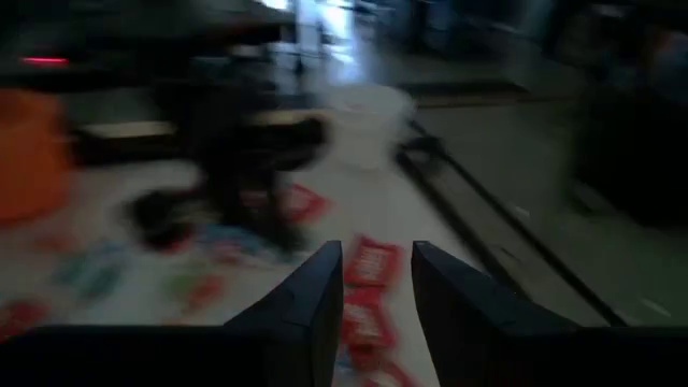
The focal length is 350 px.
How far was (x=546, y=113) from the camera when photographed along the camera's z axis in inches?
119.90

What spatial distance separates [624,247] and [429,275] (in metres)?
2.119

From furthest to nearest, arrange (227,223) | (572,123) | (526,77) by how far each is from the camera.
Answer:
1. (526,77)
2. (572,123)
3. (227,223)

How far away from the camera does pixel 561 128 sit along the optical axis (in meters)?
2.785

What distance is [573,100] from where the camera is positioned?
10.702 ft

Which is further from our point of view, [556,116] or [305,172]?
[556,116]

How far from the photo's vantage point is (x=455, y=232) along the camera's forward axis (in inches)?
20.06

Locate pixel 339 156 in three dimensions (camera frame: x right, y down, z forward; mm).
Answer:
(-14, -71, 644)

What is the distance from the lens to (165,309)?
1.257ft

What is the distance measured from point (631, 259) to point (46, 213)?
2134mm

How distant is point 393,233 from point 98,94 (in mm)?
810

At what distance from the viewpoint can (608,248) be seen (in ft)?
5.566

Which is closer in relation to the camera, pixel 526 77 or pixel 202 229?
pixel 202 229

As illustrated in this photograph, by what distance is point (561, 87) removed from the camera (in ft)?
11.375

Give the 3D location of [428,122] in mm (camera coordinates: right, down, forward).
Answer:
(647, -581, 2783)

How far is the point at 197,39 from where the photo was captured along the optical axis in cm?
26.4

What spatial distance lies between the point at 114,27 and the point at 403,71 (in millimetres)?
3568

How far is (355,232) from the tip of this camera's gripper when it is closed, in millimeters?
393

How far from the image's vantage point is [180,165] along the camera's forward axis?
620mm

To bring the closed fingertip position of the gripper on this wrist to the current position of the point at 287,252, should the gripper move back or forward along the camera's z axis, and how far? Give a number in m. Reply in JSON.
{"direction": "forward", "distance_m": 0.192}

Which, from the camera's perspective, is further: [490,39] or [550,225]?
[490,39]

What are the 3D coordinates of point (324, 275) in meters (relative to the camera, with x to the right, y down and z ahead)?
(-0.005, 0.018, 0.080)

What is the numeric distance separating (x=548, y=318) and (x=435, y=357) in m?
0.035

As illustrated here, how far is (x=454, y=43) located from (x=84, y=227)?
440.3cm

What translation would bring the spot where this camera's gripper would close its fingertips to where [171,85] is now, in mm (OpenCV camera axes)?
(-149, -105, 165)

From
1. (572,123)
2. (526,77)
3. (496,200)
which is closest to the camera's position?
(496,200)

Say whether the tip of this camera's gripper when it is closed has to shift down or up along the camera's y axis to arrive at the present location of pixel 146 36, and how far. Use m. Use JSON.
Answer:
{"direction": "up", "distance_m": 0.127}
